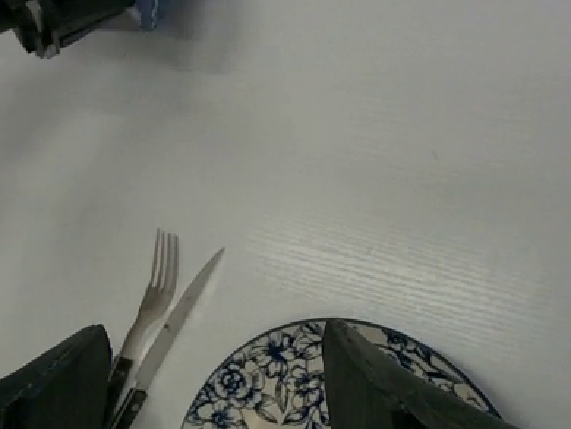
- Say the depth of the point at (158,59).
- 48.5cm
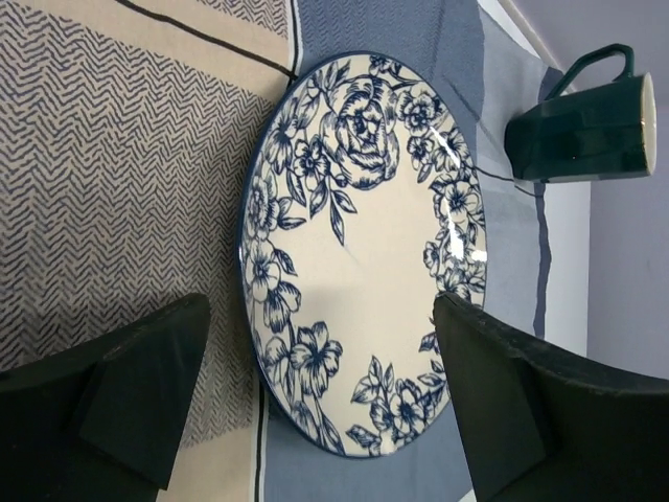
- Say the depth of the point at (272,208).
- 17.9cm
